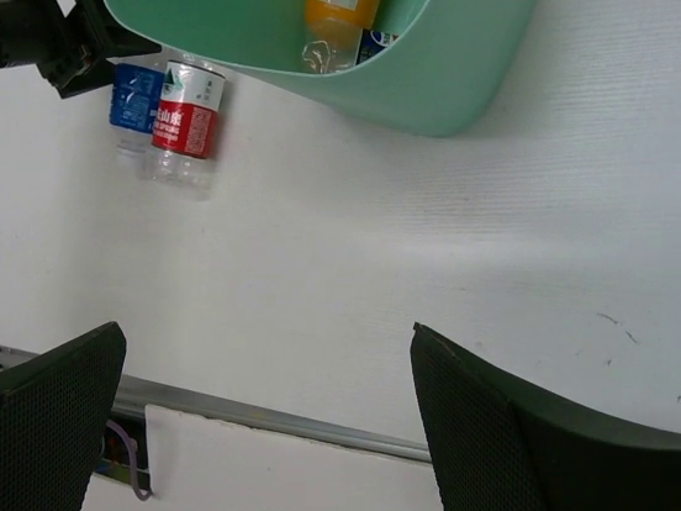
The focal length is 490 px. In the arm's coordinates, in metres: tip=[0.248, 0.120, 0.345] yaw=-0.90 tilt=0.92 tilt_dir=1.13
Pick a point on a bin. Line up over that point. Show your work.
Bin: at (460, 22)
Spot straight below the gripper: (463, 266)
Offset right in the picture ≈ 0.029 m
Offset up in the picture ≈ 0.134 m
Picture right, in the arm's axes = (cos(yaw), sin(yaw)) = (cos(-0.90), sin(-0.90)) = (0.622, -0.783)
Picture up, in the arm's axes = (-sin(yaw), cos(yaw)) = (0.783, 0.622)
Move = offset right * picture right + offset up * picture up = 0.029 * (0.622, -0.783) + 0.134 * (0.783, 0.622) = (0.123, 0.061) m
Goal = tip + move = (0.248, 0.120) + (0.123, 0.061) = (0.371, 0.181) m
Distance to move = sqrt(0.123^2 + 0.061^2) = 0.137 m
Already lined up (within 0.02 m)? 0.137 >= 0.02, so no
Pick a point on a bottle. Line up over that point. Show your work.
Bottle: at (342, 3)
Spot straight below the gripper: (463, 266)
Offset right in the picture ≈ -0.094 m
Offset up in the picture ≈ 0.224 m
Picture right, in the arm's axes = (cos(yaw), sin(yaw)) = (cos(-0.90), sin(-0.90)) = (0.622, -0.783)
Picture up, in the arm's axes = (-sin(yaw), cos(yaw)) = (0.783, 0.622)
Move = offset right * picture right + offset up * picture up = -0.094 * (0.622, -0.783) + 0.224 * (0.783, 0.622) = (0.117, 0.213) m
Goal = tip + move = (0.248, 0.120) + (0.117, 0.213) = (0.365, 0.333) m
Distance to move = sqrt(0.117^2 + 0.213^2) = 0.243 m
Already lined up (within 0.02 m)? 0.243 >= 0.02, so no
